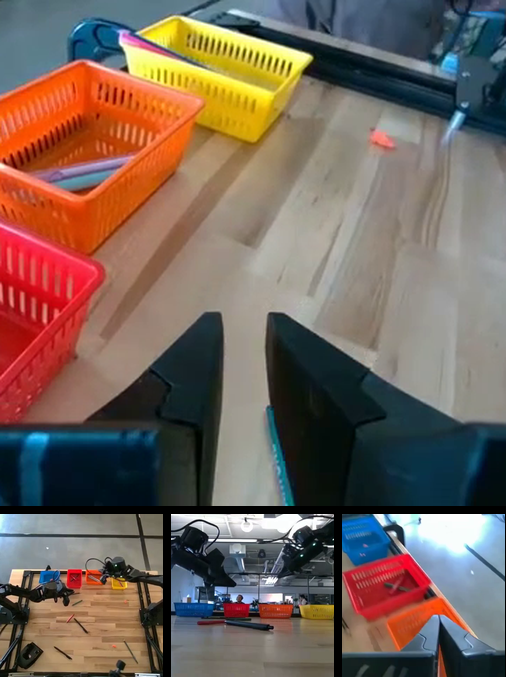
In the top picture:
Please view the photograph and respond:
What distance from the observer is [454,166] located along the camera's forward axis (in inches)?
17.72

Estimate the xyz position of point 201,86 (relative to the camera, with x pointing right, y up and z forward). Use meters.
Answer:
(-0.044, 0.142, 0.386)

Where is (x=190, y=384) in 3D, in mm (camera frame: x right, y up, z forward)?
(-10, -20, 69)

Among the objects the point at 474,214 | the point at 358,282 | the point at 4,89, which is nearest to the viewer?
the point at 358,282

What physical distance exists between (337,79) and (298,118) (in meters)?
0.12

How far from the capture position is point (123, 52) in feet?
1.50

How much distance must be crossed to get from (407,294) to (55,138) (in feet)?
0.91

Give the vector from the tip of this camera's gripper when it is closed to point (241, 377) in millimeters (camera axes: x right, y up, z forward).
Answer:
(-6, -44, 125)

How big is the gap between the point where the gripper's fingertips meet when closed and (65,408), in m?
0.14

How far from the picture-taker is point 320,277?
0.992ft

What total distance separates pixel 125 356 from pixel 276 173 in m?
0.21

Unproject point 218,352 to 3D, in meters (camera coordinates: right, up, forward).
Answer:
(-0.007, -0.018, 0.084)

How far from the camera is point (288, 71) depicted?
1.485 ft

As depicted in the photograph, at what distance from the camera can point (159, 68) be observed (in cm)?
39.1

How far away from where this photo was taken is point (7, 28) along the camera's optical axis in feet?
8.48

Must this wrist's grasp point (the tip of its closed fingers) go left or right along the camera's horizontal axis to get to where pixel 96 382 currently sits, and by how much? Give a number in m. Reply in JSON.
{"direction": "left", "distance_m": 0.076}

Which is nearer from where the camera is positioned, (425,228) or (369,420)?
(369,420)

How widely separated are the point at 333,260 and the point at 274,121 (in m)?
0.19

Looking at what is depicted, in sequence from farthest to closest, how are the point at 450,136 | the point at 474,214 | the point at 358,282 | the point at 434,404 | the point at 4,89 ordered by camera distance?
the point at 4,89
the point at 450,136
the point at 474,214
the point at 358,282
the point at 434,404

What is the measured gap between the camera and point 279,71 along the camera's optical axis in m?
0.46

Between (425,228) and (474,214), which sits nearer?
(425,228)

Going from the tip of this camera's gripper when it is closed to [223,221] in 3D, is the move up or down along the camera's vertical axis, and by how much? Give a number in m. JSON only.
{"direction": "up", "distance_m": 0.042}

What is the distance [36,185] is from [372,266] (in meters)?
0.22

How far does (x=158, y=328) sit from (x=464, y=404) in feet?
0.55

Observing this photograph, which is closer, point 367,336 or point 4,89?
point 367,336

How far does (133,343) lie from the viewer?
23.5 centimetres

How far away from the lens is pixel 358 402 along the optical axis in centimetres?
6.6
